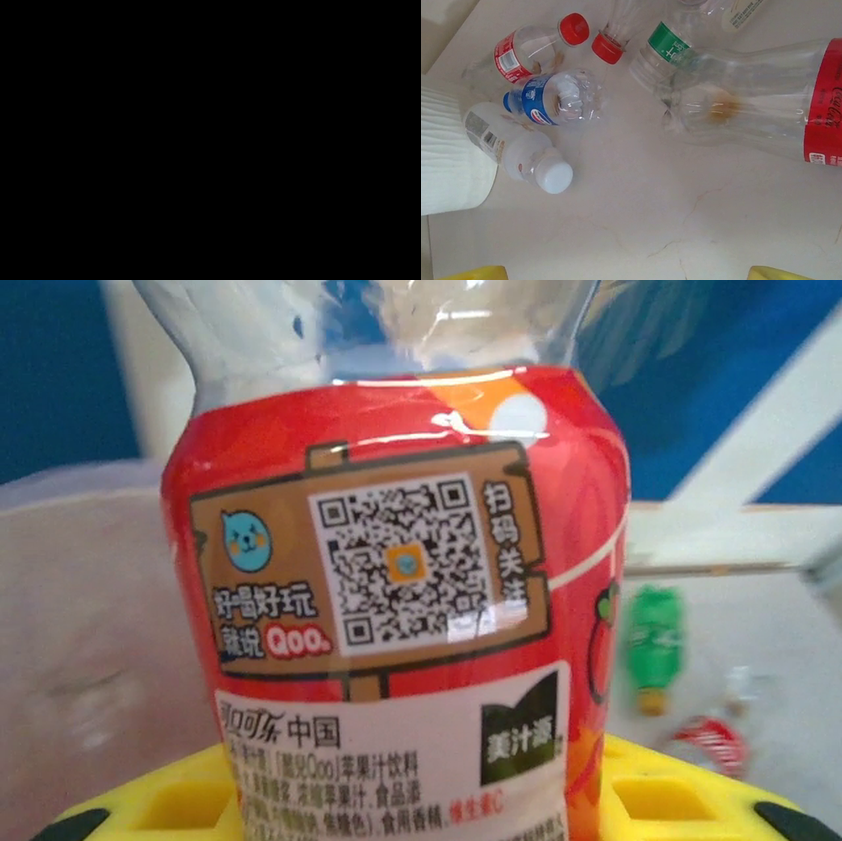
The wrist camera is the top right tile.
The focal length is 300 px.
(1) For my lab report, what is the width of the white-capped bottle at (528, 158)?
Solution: 6.1 cm
